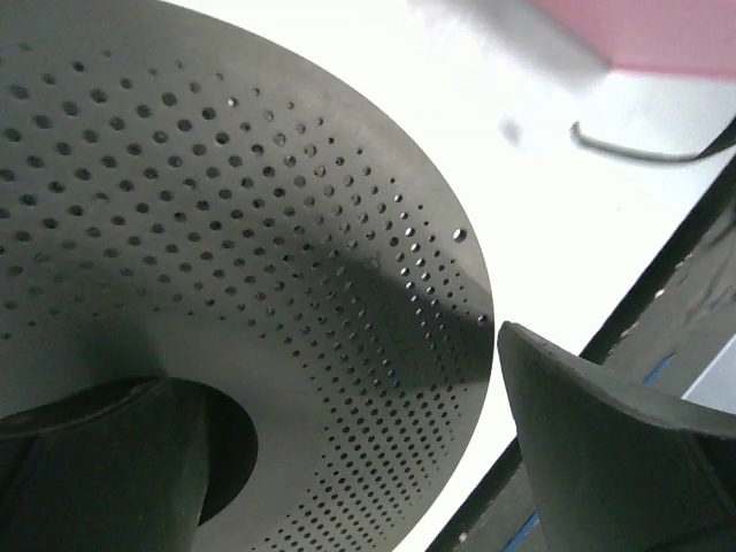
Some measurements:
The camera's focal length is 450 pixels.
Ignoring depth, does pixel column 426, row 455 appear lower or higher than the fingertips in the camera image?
In the camera image, pixel column 426, row 455 appears lower than the fingertips.
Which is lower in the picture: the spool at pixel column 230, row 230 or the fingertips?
In the picture, the fingertips appear lower than the spool at pixel column 230, row 230.
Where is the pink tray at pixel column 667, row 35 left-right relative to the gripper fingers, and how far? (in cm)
My estimate is 9.8 centimeters right.
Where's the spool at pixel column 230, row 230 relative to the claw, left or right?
Hmm, left.
